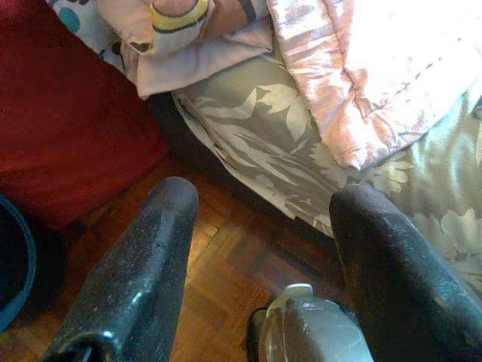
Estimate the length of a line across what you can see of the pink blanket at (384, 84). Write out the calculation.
Real size ≈ 16.8 cm
Edges: (297, 84), (469, 84)
Size in pixels = 469 - 297 = 172 px
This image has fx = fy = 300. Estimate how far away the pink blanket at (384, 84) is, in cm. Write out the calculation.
Depth = focal length * real size / size in pixels = 300 * 16.8 / 172 = 29.3 cm
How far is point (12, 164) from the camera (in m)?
0.478
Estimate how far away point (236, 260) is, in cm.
66.4
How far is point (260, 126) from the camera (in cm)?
36.5
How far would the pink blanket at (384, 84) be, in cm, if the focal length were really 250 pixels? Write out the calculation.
Depth = focal length * real size / size in pixels = 250 * 16.8 / 172 = 24.4 cm
